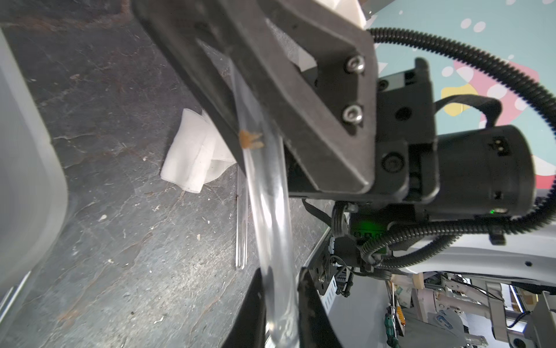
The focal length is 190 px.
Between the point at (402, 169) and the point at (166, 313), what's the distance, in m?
0.233 m.
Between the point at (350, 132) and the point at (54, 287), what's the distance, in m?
0.219 m.
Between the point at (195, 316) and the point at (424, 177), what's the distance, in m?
0.244 m.
